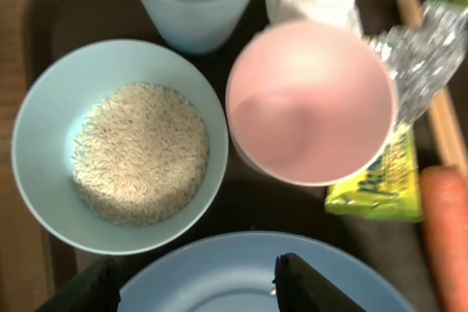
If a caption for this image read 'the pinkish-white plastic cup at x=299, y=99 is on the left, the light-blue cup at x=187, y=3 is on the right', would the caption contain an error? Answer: Yes.
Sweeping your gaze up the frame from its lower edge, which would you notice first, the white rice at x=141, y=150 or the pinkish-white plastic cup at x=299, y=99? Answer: The white rice.
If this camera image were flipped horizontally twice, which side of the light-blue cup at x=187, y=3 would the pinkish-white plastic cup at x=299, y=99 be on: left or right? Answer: Right.
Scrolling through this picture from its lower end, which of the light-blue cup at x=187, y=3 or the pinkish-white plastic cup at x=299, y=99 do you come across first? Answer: The pinkish-white plastic cup.
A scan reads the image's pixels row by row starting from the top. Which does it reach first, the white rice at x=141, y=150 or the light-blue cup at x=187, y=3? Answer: The light-blue cup.
